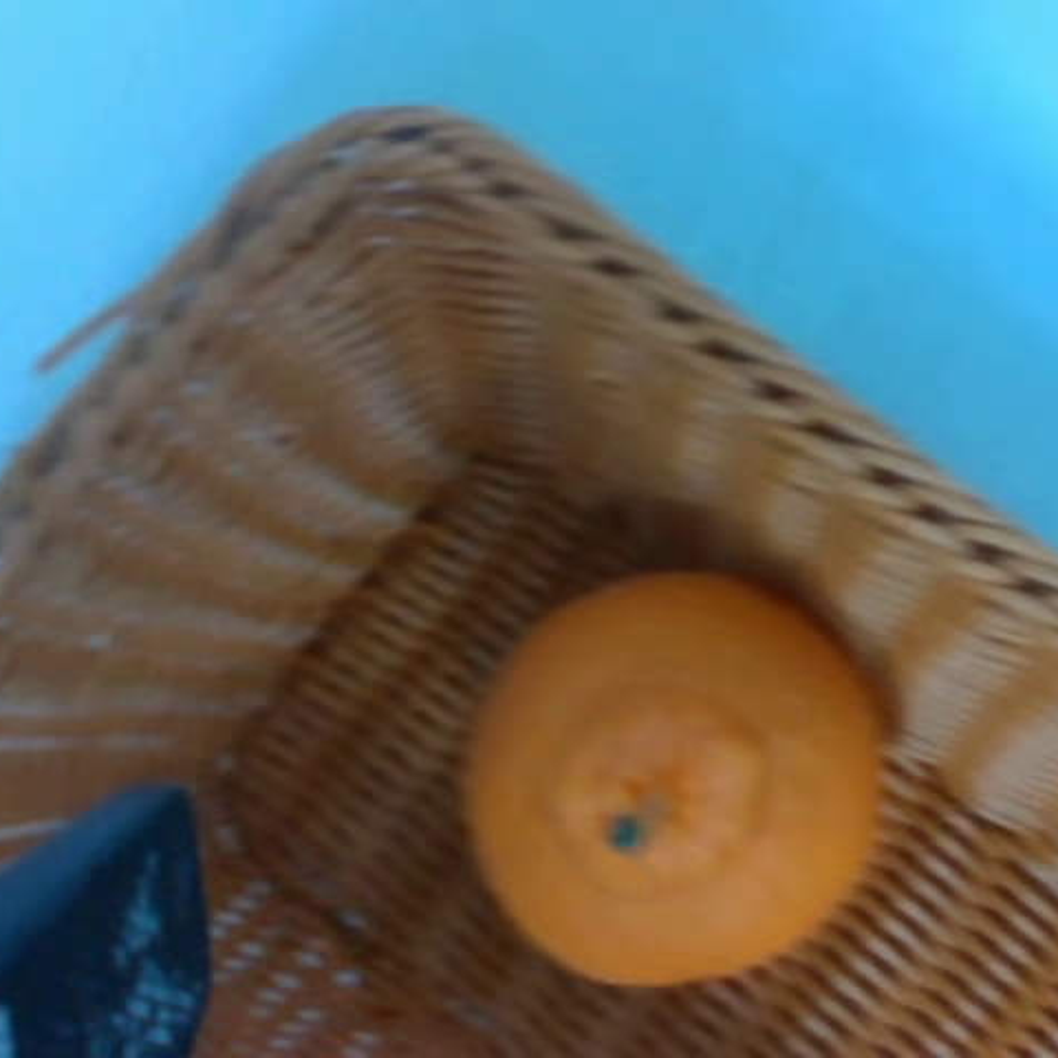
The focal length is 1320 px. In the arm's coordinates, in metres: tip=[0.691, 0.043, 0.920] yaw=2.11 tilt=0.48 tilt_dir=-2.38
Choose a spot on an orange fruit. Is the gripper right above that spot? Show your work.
Orange fruit: at (671, 787)
Spot straight below the gripper: (754, 753)
Offset right in the image ≈ -0.016 m
Offset up in the image ≈ -0.007 m
Image right, in the arm's axes = (cos(yaw), sin(yaw)) = (cos(2.11), sin(2.11)) = (-0.513, 0.858)
Image up, in the arm's axes = (-sin(yaw), cos(yaw)) = (-0.858, -0.513)
Move = offset right × image right + offset up × image up = -0.016 × (-0.513, 0.858) + (-0.007) × (-0.858, -0.513) = (0.014, -0.010) m
Target = tip + move = (0.691, 0.043) + (0.014, -0.010) = (0.705, 0.033) m
Length of the move = √(0.014² + (-0.010)²) = 0.017 m
Lined up (within 0.02 m)? 0.017 < 0.02, so yes
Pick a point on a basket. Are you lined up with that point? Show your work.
Basket: at (413, 402)
Spot straight below the gripper: (754, 753)
Offset right in the image ≈ -0.074 m
Offset up in the image ≈ 0.073 m
Image right, in the arm's axes = (cos(yaw), sin(yaw)) = (cos(2.11), sin(2.11)) = (-0.513, 0.858)
Image up, in the arm's axes = (-sin(yaw), cos(yaw)) = (-0.858, -0.513)
Move = offset right × image right + offset up × image up = -0.074 × (-0.513, 0.858) + 0.073 × (-0.858, -0.513) = (-0.025, -0.101) m
Target = tip + move = (0.691, 0.043) + (-0.025, -0.101) = (0.666, -0.058) m
Length of the move = √((-0.025)² + (-0.101)²) = 0.104 m
Lined up (within 0.02 m)? 0.104 ≥ 0.02, so no
